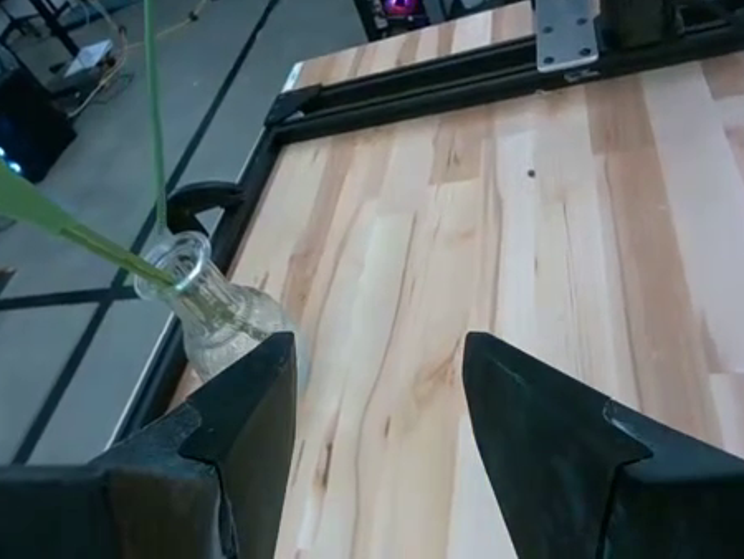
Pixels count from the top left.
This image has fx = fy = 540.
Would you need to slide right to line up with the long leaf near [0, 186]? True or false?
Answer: False
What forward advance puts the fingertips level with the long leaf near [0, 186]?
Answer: Roughly 13 cm ahead of the tips.
